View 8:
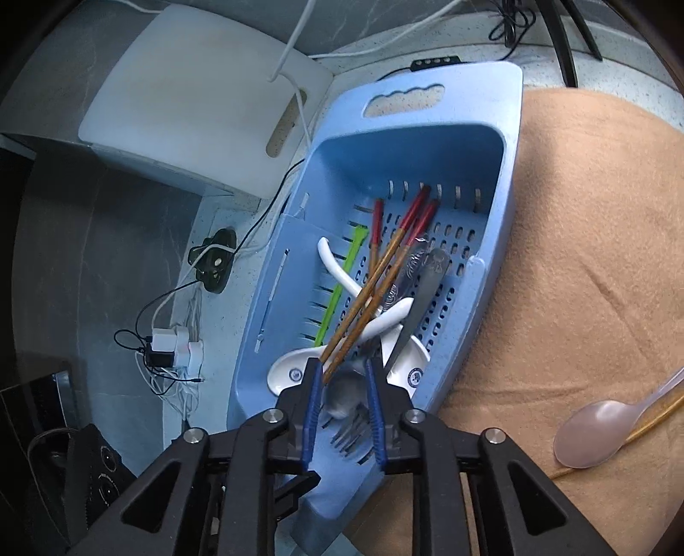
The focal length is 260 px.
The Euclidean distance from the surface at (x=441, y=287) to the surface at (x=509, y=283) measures 5.9cm.
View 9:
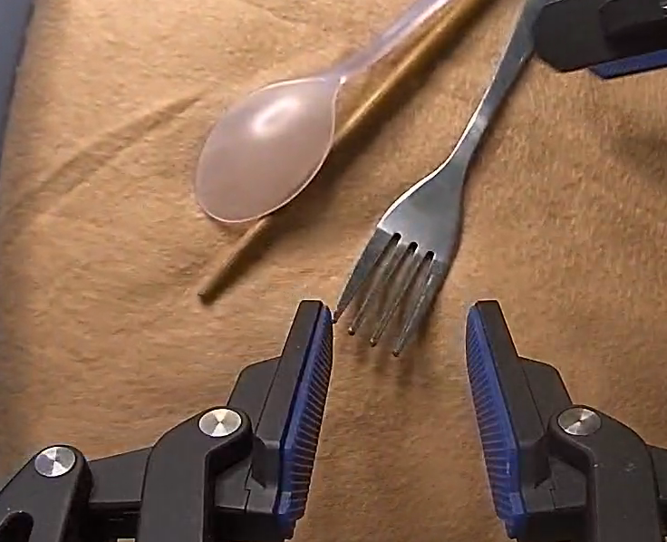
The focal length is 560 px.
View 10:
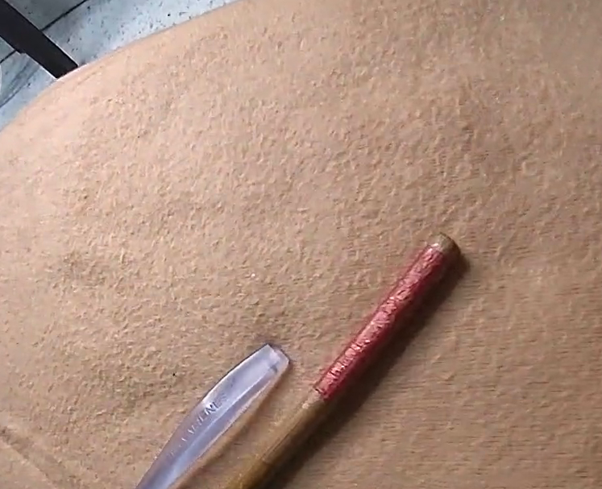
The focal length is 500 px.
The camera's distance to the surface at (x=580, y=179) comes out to 10.6cm.
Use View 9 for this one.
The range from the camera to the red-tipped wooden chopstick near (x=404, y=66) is 17.2cm.
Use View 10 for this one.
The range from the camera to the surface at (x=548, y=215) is 10.8cm.
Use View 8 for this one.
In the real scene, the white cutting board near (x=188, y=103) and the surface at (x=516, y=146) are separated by 39.9cm, point to point.
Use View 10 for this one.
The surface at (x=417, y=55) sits 13.5cm from the camera.
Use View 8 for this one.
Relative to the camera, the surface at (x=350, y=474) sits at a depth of 18.2cm.
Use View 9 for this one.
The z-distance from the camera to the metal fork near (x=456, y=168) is 16.9cm.
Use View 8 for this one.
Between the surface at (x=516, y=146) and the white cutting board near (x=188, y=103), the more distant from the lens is the white cutting board near (x=188, y=103).
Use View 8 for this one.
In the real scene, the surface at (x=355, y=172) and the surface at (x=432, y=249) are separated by 10.4cm, point to point.
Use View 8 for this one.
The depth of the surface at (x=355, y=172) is 22.9cm.
